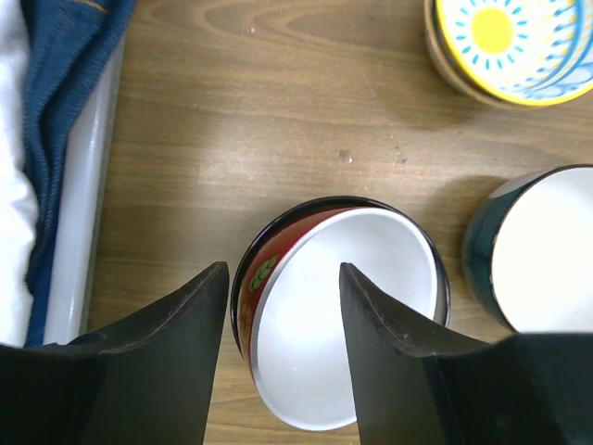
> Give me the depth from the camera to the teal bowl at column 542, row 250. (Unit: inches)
Roughly 10.1 in.
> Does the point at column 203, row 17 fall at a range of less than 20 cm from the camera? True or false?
False.
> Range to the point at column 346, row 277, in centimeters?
Roughly 12.9 cm.
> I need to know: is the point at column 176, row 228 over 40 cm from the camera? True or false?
False.
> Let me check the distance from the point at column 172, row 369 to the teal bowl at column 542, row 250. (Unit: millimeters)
Roughly 266 mm.
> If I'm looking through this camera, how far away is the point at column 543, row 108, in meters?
Roughly 0.270 m.
